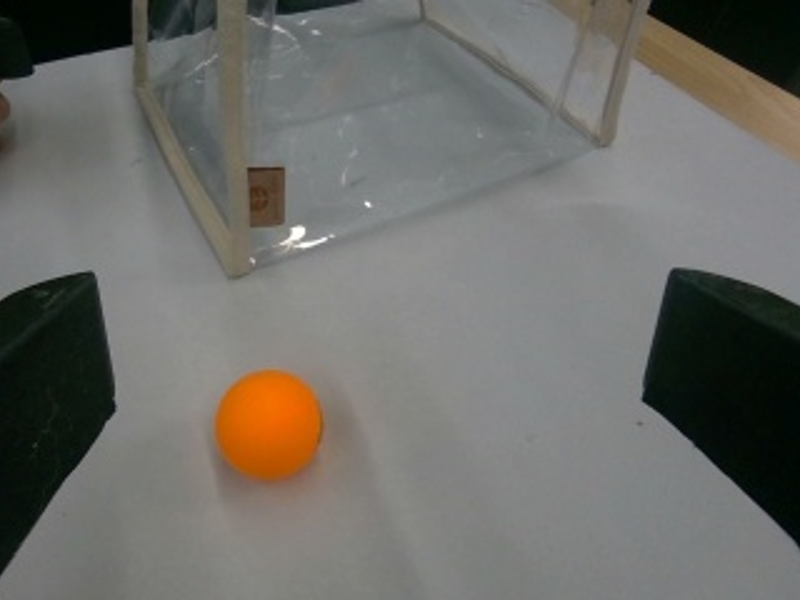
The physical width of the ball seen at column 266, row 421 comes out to 3.9 cm.
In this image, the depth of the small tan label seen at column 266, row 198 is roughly 25.5 cm.
